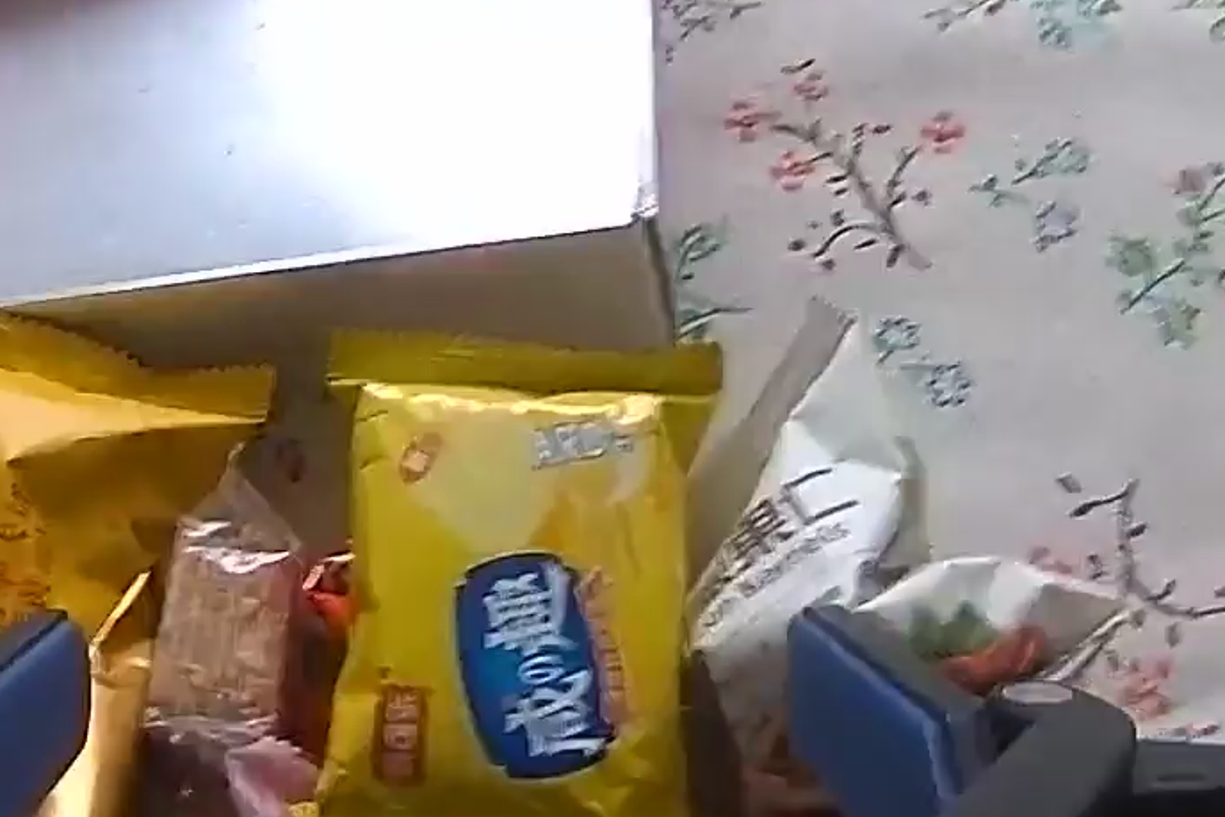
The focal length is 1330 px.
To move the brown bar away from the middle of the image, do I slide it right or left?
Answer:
left
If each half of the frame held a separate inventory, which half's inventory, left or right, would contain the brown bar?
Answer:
left
